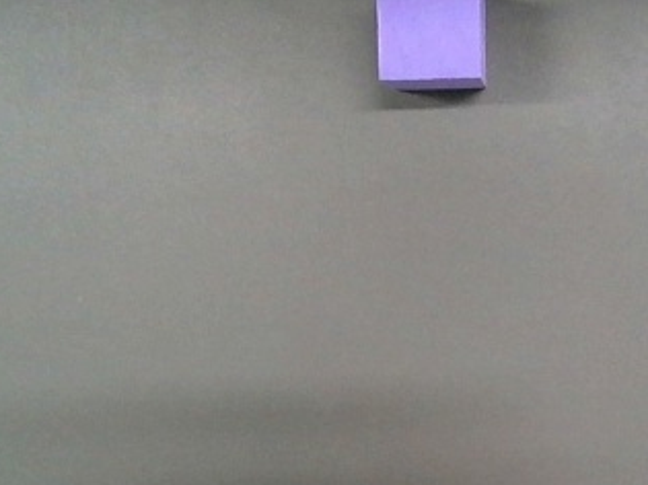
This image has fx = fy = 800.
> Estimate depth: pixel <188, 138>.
58.5 centimeters
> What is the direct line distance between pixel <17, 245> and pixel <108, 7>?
18.2 centimeters
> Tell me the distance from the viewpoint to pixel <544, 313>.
53.2 centimeters
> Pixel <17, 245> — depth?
62.3 centimeters
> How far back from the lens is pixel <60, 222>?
61.3 centimeters
